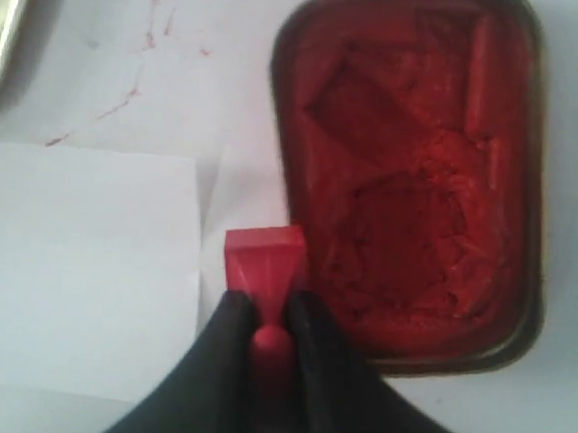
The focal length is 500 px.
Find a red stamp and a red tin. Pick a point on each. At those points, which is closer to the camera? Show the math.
Red stamp: pixel (264, 259), depth: about 11.3 cm
Red tin: pixel (405, 187), depth: about 17.2 cm
Compare the depths: 11.3 < 17.2
Closer to the camera: red stamp
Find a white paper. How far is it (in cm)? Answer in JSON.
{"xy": [63, 257], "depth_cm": 20.0}
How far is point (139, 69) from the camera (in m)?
0.180
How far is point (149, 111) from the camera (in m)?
0.184
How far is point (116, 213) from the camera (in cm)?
19.4
